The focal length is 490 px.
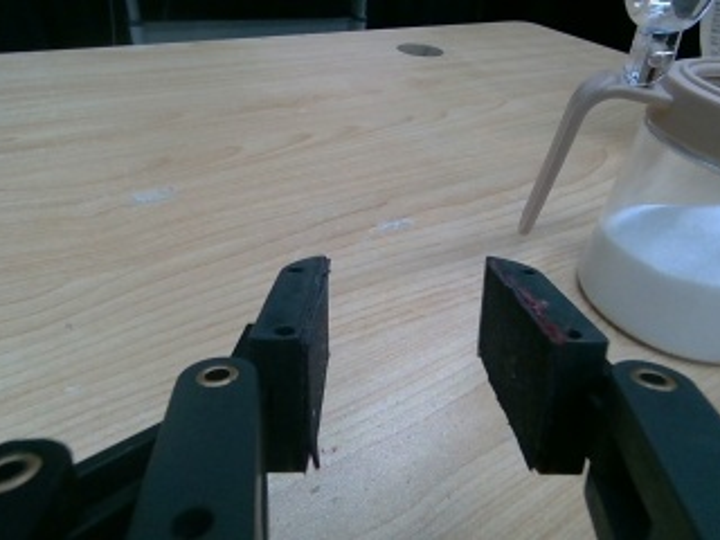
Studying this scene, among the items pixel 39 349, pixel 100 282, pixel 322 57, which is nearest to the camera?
pixel 39 349

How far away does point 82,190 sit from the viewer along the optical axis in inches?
9.90

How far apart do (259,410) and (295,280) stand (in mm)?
32

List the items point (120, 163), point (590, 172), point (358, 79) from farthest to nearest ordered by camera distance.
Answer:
1. point (358, 79)
2. point (590, 172)
3. point (120, 163)

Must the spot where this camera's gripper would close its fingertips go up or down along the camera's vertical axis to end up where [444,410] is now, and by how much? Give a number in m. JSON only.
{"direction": "down", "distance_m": 0.040}

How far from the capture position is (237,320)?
0.188 meters

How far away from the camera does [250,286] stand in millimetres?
204

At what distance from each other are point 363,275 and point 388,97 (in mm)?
227

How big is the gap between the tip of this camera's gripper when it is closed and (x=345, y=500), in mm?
64

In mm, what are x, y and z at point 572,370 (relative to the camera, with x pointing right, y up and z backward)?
(31, -15, -72)

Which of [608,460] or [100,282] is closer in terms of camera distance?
[608,460]

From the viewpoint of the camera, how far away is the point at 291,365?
0.075m

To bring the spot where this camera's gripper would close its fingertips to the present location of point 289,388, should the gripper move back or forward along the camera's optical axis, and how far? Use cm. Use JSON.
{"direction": "back", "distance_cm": 3.8}

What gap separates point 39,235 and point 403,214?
0.173 meters

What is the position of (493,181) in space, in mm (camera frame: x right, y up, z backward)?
(81, 54, -295)

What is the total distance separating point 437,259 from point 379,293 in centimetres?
3.9

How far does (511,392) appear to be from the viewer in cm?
8.7

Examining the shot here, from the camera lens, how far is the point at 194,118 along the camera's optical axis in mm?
332

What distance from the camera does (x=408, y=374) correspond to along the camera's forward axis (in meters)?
0.175

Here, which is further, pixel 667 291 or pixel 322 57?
pixel 322 57

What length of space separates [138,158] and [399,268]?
17.0 centimetres

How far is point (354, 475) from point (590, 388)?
0.091 metres

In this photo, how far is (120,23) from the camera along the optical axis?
142.3 centimetres

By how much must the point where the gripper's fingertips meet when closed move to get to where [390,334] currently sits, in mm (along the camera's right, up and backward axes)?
(2, -17, -76)

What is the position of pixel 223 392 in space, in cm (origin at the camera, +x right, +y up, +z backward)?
(-1.9, -1.7, -6.7)

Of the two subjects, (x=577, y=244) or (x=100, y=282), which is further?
(x=577, y=244)

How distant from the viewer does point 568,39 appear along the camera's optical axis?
24.03 inches
